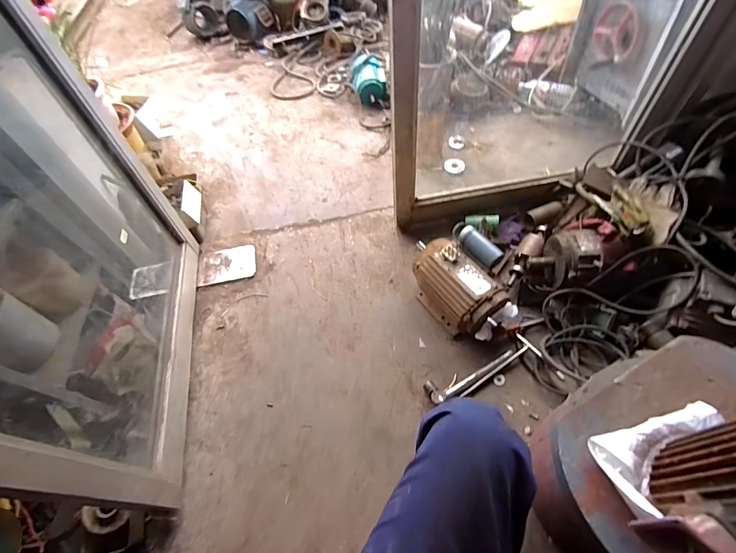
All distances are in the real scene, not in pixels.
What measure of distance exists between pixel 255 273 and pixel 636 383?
103.0cm

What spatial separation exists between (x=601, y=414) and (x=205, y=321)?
1030mm

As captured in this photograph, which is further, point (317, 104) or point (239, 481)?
point (317, 104)

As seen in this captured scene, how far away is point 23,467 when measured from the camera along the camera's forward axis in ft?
1.68

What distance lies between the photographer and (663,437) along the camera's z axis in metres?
0.54

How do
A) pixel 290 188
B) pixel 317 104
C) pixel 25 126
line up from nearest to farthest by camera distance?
1. pixel 25 126
2. pixel 290 188
3. pixel 317 104

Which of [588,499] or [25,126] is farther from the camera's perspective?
[25,126]

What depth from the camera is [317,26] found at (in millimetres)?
2001

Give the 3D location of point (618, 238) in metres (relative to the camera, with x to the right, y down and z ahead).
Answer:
(0.611, -0.092, 0.916)

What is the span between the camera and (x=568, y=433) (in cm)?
56.6

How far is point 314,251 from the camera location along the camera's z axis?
124.8 centimetres

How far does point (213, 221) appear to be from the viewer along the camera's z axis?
136.9cm

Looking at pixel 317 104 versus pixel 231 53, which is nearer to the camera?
pixel 317 104

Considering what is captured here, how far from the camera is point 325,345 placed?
3.486ft

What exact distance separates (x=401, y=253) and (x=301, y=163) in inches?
24.22

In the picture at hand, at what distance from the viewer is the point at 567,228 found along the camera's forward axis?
3.321ft

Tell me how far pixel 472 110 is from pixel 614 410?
74.4 centimetres

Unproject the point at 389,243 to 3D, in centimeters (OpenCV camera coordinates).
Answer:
(7.3, -10.9, 123.8)

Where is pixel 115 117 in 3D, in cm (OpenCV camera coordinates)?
(-92.7, -58.2, 137.8)

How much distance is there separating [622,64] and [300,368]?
1.40 m

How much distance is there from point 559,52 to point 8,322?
6.416ft

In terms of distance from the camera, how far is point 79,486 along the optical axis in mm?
599

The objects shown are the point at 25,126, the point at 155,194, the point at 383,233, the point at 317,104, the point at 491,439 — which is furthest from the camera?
the point at 317,104
